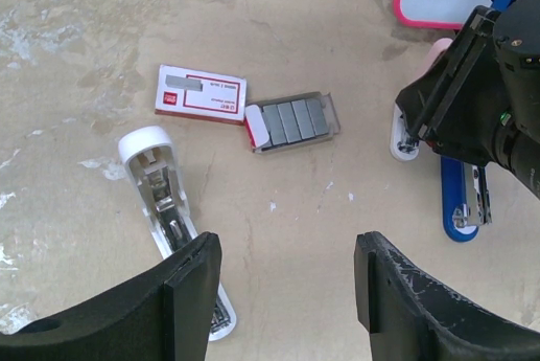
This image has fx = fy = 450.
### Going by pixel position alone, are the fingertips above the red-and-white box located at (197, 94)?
No

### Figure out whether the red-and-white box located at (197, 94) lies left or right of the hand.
Left

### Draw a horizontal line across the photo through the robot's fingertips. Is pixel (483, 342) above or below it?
Below

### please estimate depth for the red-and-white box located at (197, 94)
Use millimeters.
352 millimetres

